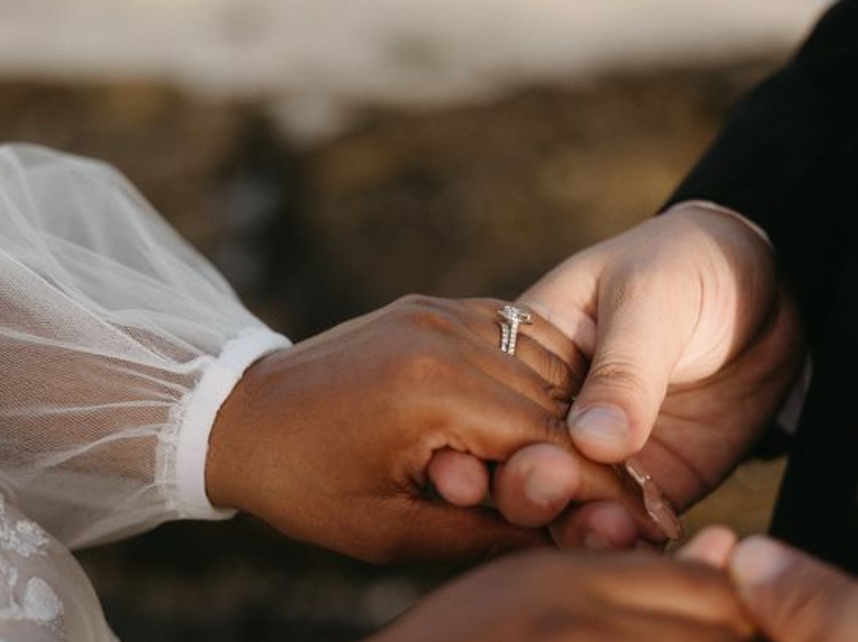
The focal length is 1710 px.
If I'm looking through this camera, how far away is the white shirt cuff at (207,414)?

560 mm

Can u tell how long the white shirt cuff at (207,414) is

63 mm

